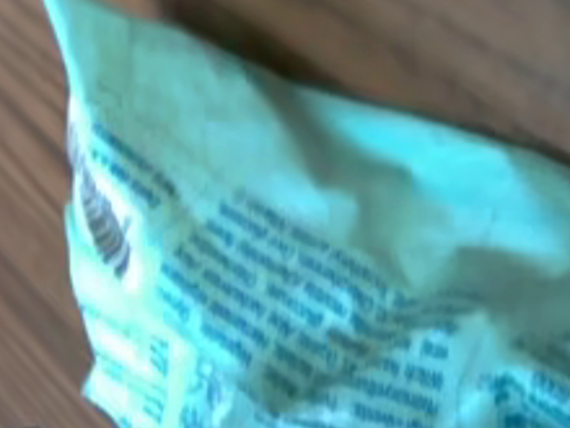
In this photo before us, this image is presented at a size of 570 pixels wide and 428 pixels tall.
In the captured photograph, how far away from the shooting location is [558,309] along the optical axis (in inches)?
3.23

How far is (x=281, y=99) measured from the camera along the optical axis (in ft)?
0.376

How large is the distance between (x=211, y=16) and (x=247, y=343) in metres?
0.057

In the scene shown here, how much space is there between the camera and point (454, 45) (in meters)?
0.105

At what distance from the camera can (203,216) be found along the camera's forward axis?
10.5cm

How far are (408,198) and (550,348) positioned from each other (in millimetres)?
31

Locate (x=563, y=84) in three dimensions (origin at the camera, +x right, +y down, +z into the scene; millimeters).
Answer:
(33, -15, 96)

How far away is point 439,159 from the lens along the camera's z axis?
0.344 ft

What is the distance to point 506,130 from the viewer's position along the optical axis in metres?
0.103

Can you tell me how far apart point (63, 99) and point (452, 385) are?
106mm

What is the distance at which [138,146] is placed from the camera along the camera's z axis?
10.8 centimetres

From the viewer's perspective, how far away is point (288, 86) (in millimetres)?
120

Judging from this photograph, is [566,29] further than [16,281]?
No

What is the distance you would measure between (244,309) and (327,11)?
4.4cm

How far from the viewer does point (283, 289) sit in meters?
0.100

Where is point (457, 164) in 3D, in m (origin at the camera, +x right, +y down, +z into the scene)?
(0.022, -0.006, 0.103)

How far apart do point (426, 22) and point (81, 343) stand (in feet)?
0.343

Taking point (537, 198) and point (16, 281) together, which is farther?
point (16, 281)

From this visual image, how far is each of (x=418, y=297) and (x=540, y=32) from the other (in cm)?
3.5

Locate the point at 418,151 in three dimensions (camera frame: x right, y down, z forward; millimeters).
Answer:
(17, -8, 107)
